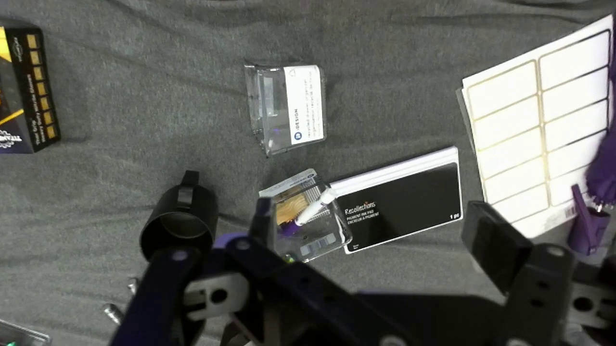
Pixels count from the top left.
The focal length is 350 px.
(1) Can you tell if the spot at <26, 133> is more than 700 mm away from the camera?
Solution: No.
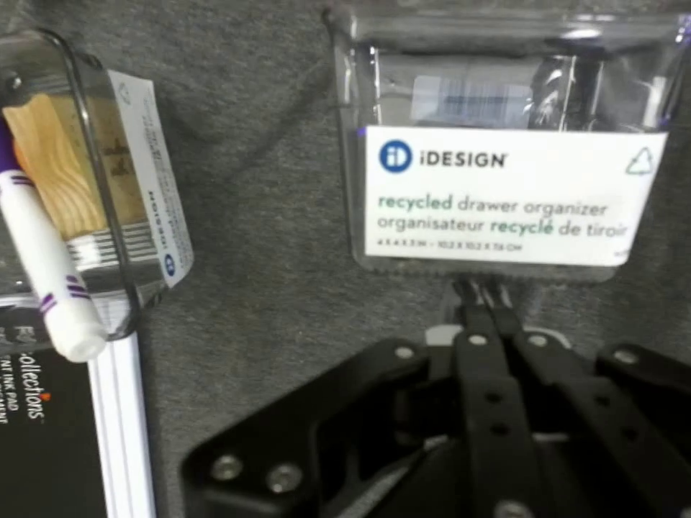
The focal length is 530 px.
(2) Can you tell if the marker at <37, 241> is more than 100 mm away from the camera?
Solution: Yes.
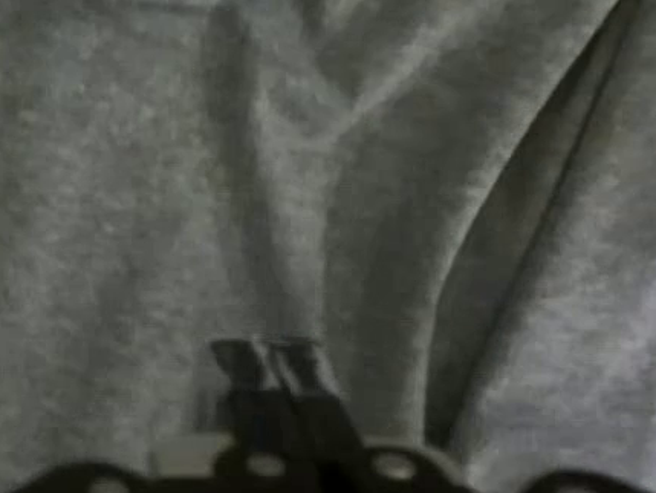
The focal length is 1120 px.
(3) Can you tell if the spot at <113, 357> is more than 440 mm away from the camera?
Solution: No.
